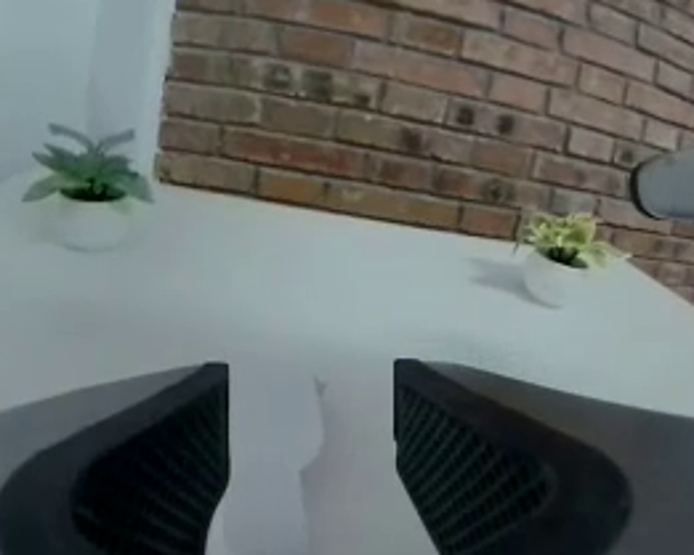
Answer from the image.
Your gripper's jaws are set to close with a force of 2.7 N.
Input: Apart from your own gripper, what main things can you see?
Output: Two potted plants, a brick wall, a white surface and a grey rounded object
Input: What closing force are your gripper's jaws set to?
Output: The jaws are set to close with a force of 2.7 N.
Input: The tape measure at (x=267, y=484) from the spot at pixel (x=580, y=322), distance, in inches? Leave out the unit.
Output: 11.8
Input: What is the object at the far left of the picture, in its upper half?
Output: A green potted plant
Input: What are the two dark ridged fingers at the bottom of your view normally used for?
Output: Gripping and holding objects
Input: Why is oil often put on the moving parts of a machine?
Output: Oil reduces friction, so the parts move smoothly and wear down more slowly.
